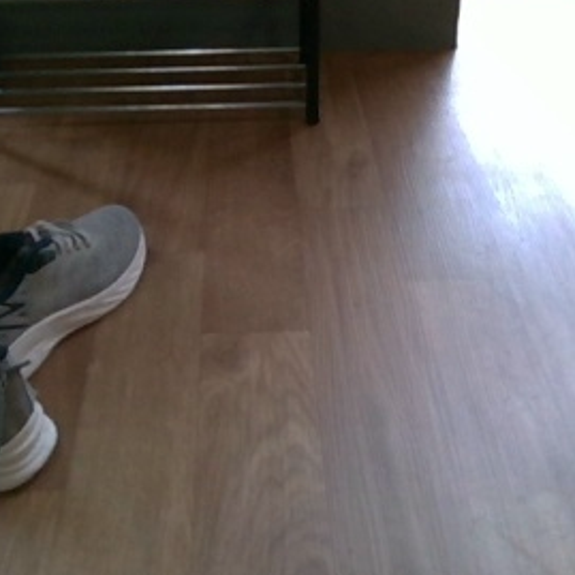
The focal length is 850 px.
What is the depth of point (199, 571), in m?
0.616
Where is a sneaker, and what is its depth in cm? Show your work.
Location: (54, 276)
Edge pixels: (3, 235), (78, 328)
Size in pixels = sqrt((78 - 3)**2 + (328 - 235)**2) = 119 px
Actual size ~ 11.0 cm
Depth = focal length * actual size / size in pixels = 850 * 11.0 / 119 = 78.6 cm
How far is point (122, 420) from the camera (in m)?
0.724
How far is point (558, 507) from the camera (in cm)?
65.7
